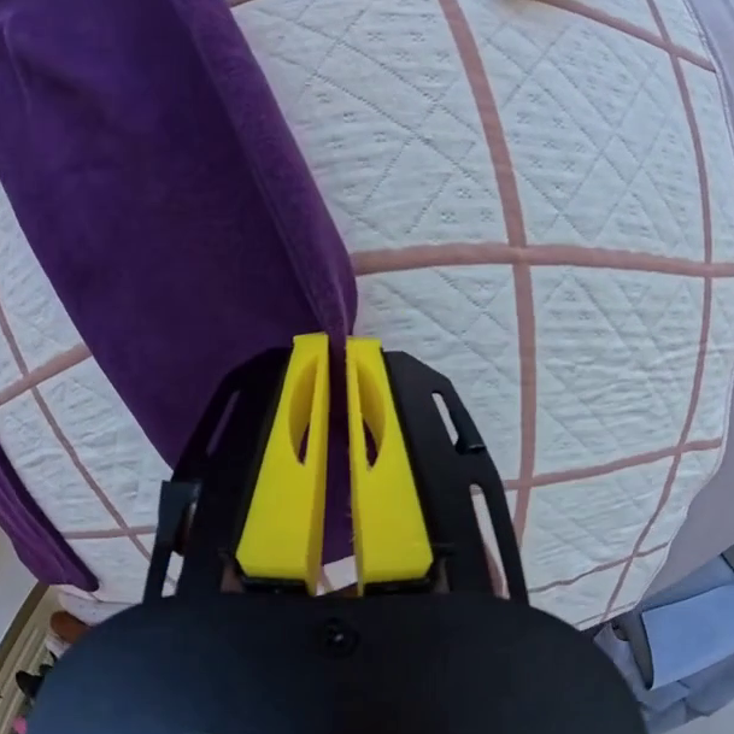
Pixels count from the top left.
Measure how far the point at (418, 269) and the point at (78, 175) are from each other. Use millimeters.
Roughly 217 millimeters

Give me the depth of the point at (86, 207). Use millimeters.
Roughly 148 millimeters

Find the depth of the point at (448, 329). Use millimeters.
Roughly 196 millimeters

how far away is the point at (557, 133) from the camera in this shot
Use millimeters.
Roughly 153 millimeters

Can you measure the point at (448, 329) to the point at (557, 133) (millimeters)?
Roughly 138 millimeters

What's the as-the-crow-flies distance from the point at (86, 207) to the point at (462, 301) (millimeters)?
Roughly 236 millimeters

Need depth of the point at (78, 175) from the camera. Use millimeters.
Roughly 140 millimeters

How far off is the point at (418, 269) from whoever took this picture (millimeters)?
Roughly 183 millimeters

